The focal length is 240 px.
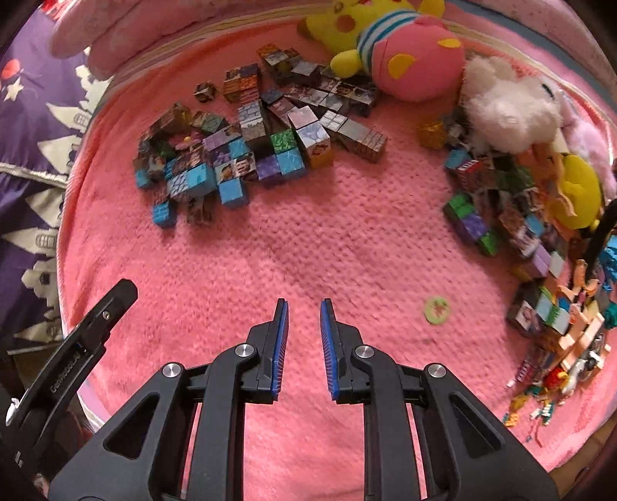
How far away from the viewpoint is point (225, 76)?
0.708 feet

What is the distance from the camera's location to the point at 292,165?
0.631 ft

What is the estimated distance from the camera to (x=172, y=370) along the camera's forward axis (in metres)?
0.063

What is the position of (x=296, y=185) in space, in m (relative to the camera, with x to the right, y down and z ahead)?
(-0.008, -0.057, 0.209)

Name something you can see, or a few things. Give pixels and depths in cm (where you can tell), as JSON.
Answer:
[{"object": "round green sticker-like scrap", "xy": [437, 309], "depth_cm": 17.4}, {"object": "white fluffy toy", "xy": [509, 108]}]

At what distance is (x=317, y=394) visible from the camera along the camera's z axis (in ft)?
0.615

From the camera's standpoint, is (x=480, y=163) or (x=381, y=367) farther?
(x=480, y=163)

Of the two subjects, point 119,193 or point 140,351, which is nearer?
point 140,351

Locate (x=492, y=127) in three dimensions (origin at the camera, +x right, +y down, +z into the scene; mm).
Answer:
(140, -91, 120)

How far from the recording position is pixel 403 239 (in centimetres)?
18.8

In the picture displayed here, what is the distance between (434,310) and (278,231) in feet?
0.495

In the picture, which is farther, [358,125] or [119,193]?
[119,193]

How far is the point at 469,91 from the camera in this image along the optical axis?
0.135 m

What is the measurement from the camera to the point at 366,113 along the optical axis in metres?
0.199

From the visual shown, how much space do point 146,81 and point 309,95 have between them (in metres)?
0.292

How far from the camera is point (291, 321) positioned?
20.1 centimetres

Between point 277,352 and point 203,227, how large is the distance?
18.2cm

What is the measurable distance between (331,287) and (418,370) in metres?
0.130
